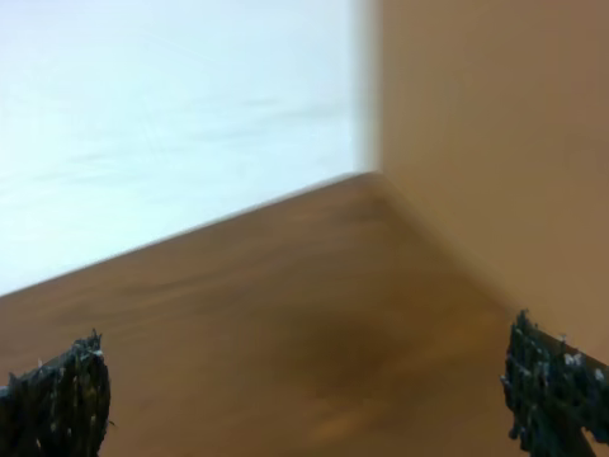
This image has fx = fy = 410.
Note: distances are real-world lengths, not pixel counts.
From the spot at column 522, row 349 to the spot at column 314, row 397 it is 34.8 cm.
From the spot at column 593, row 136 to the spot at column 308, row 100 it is 35.2 cm.
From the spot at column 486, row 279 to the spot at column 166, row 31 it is 46.6 cm.
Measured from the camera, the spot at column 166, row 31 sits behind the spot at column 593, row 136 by 13.0 cm.
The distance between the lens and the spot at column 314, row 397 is 40.4 cm.
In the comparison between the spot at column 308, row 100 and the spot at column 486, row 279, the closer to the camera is the spot at column 486, row 279.
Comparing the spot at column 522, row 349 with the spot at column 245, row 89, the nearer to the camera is the spot at column 522, row 349.
